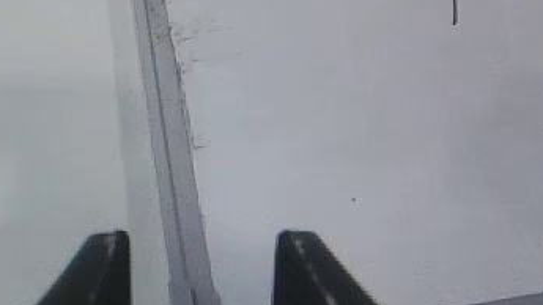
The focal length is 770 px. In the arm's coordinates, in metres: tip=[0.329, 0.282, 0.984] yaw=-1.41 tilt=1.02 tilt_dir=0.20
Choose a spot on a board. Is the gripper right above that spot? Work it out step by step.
Board: at (343, 110)
Going straight down, the gripper lands: below the image
Gap right in the image ≈ 0.058 m
Gap up in the image ≈ 0.166 m
Image right, in the arm's axes = (cos(yaw), sin(yaw)) = (cos(-1.41), sin(-1.41)) = (0.160, -0.987)
Image up, in the arm's axes = (-sin(yaw), cos(yaw)) = (0.987, 0.160)
Move = gap right · image right + gap up · image up = 0.058 · (0.160, -0.987) + 0.166 · (0.987, 0.160) = (0.173, -0.031) m
Target = tip + move = (0.329, 0.282) + (0.173, -0.031) = (0.502, 0.251) m
Length of the move = √(0.173² + (-0.031)²) = 0.176 m
Lined up (within 0.02 m)? 0.176 ≥ 0.02, so no
